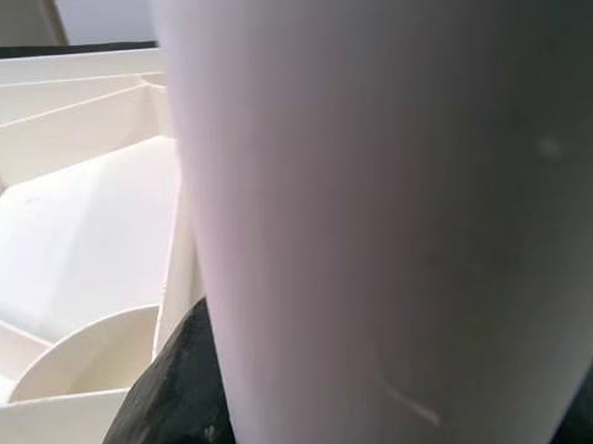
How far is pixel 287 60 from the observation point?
0.041 metres

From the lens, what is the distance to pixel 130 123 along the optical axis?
0.944 ft

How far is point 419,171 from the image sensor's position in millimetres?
42

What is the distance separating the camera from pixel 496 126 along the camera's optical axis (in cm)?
4.0

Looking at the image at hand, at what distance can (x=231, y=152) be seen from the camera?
0.159ft

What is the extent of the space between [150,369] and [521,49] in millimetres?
58

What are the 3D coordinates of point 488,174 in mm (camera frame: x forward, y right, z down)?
(42, 16, -4)

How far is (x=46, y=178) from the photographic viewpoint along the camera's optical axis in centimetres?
27.1

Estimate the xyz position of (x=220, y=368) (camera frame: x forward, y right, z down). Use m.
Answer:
(0.062, -0.009, 0.018)

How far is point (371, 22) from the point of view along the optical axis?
0.038 m

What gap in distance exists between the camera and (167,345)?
7.2 cm

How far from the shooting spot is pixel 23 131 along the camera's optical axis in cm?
27.8

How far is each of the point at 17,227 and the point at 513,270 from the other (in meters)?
0.240

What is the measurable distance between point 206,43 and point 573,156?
3.4 cm

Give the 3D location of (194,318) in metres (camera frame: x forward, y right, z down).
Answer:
(0.073, -0.015, 0.014)
